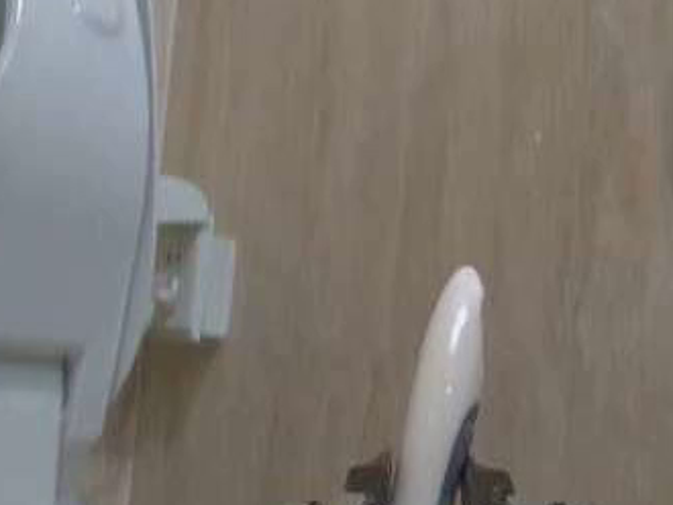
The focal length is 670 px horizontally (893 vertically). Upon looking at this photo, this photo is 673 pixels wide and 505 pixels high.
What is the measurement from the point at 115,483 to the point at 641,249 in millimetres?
649

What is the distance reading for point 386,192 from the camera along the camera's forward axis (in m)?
0.690

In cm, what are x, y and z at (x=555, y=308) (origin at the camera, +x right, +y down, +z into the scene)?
(19.6, 3.8, 57.0)

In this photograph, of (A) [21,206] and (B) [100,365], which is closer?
(A) [21,206]

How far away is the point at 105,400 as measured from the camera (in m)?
0.409

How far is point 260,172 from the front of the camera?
2.624 ft

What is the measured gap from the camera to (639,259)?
1.745ft

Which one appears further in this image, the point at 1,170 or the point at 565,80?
the point at 565,80

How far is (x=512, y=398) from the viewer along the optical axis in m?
0.584

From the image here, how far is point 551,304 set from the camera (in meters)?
0.573

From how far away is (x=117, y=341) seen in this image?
0.409 m

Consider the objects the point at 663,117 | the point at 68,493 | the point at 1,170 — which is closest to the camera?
the point at 1,170

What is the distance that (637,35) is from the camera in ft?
1.810

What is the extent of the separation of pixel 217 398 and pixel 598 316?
0.454 metres

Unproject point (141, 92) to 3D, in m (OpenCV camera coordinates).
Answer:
(-0.119, -0.074, 0.422)

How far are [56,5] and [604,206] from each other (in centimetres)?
43.0

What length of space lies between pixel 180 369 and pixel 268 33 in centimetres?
33.0
